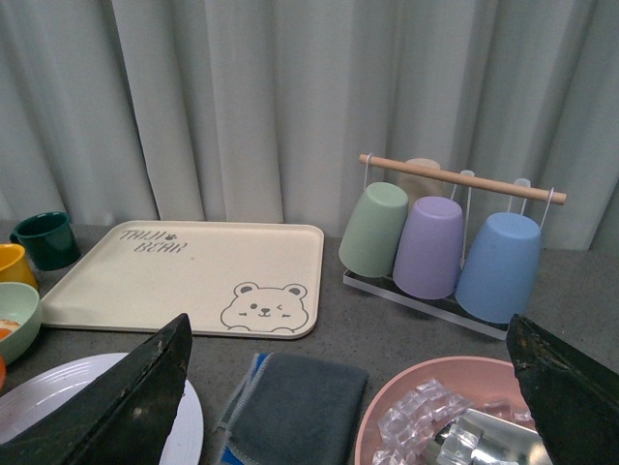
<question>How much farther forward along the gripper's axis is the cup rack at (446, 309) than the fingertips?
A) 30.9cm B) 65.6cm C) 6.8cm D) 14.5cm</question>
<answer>A) 30.9cm</answer>
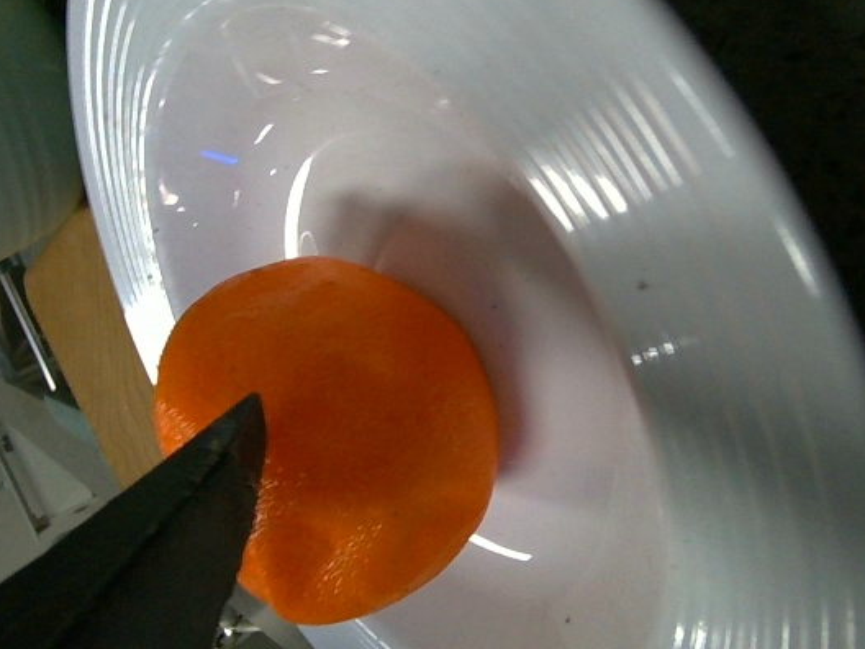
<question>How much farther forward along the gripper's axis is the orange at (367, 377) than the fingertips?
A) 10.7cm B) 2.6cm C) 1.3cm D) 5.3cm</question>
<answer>C) 1.3cm</answer>
